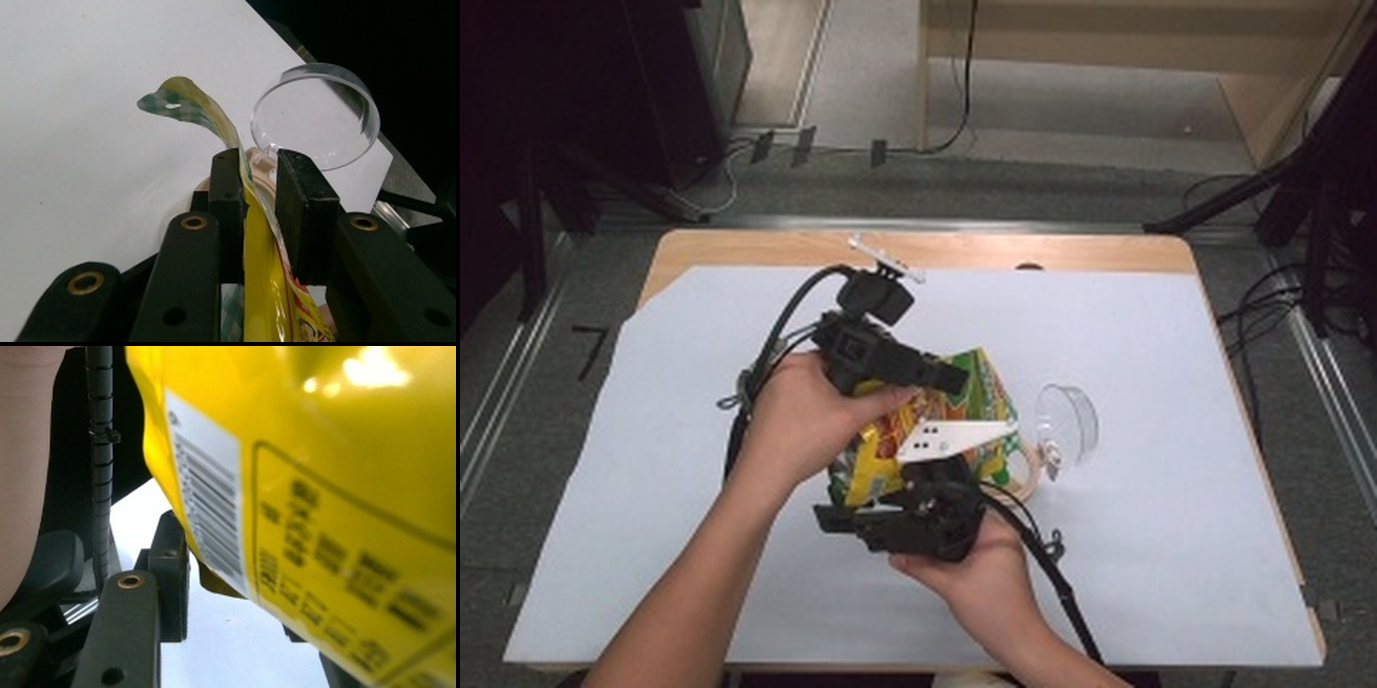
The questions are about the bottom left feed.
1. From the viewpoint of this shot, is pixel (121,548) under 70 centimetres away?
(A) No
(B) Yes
B
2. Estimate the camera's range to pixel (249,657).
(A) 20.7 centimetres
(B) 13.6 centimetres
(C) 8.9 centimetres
A
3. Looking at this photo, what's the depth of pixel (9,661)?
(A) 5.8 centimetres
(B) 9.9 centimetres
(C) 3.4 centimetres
A
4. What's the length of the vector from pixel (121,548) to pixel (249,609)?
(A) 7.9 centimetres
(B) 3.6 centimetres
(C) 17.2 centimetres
C
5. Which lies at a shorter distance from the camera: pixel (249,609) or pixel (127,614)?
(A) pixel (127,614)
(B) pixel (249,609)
A
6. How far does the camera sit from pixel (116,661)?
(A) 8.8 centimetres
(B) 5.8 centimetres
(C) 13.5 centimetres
B
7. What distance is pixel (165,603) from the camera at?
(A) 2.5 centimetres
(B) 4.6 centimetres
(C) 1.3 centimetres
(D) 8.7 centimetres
D
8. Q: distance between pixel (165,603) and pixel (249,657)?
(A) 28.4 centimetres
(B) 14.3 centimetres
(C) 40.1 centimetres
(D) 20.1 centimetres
B
